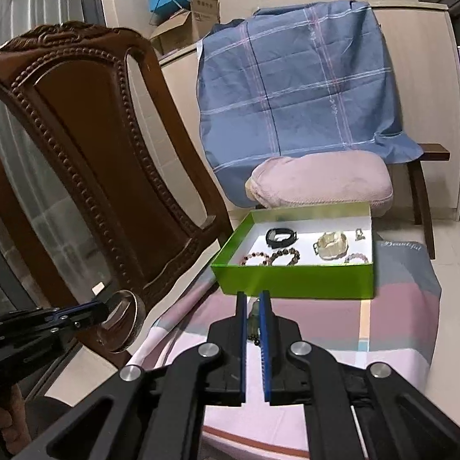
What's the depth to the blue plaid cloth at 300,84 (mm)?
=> It's about 1002 mm away.
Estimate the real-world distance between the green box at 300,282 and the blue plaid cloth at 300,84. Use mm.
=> I get 971 mm.
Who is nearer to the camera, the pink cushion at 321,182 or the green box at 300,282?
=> The green box.
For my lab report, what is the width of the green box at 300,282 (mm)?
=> It's about 309 mm across.
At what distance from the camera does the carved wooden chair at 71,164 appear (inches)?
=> Its depth is about 11.7 in.
